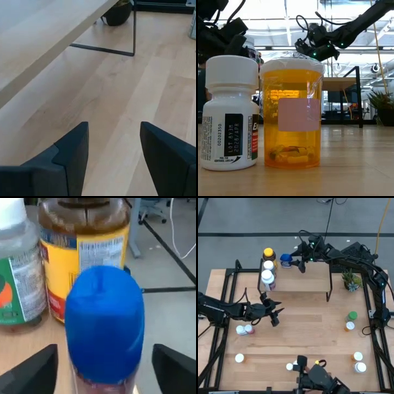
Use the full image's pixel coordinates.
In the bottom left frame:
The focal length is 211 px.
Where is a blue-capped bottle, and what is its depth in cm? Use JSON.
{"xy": [103, 328], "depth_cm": 8.6}
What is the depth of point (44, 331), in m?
0.206
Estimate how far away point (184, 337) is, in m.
1.418
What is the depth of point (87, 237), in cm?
14.0
